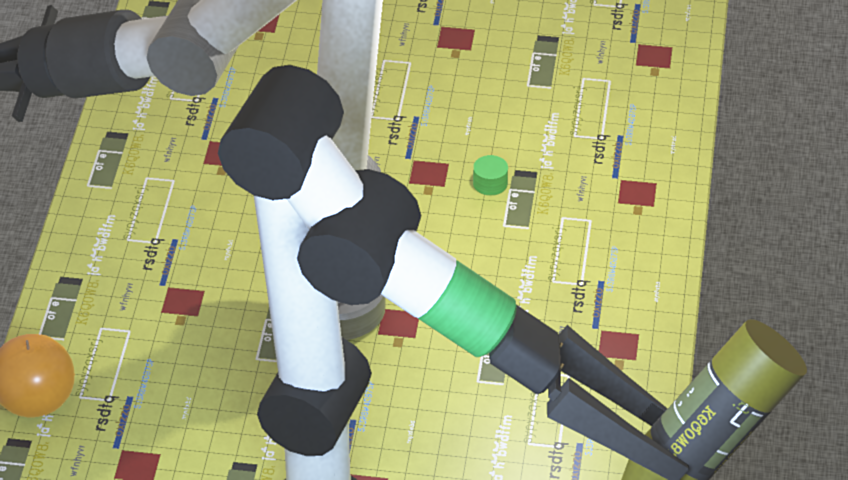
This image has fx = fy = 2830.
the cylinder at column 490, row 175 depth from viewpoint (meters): 2.71
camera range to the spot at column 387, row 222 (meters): 2.08
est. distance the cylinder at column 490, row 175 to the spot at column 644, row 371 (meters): 0.27
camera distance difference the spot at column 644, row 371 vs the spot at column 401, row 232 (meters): 0.46
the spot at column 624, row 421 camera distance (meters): 2.13
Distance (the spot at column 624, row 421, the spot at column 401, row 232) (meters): 0.22
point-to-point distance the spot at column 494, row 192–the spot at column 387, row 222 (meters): 0.64
